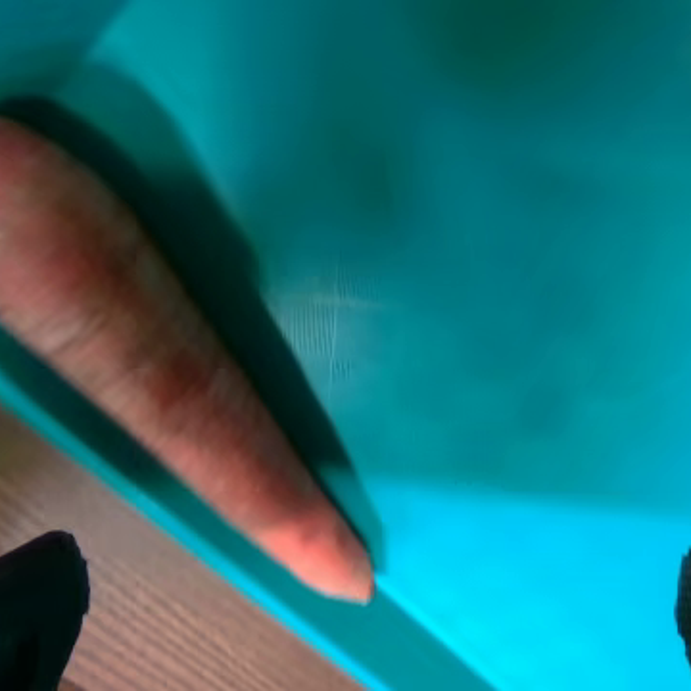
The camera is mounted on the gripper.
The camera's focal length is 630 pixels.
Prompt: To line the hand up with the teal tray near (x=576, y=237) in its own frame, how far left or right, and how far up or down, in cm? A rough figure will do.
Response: Go 4cm to the right and 4cm up.

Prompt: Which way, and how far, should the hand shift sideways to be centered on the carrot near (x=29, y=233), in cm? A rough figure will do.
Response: From here, 5cm to the left.

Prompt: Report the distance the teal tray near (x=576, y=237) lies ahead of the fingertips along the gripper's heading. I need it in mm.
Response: The teal tray near (x=576, y=237): 39mm.

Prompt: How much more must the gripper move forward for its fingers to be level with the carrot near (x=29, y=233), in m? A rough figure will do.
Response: Something like 0.02m.

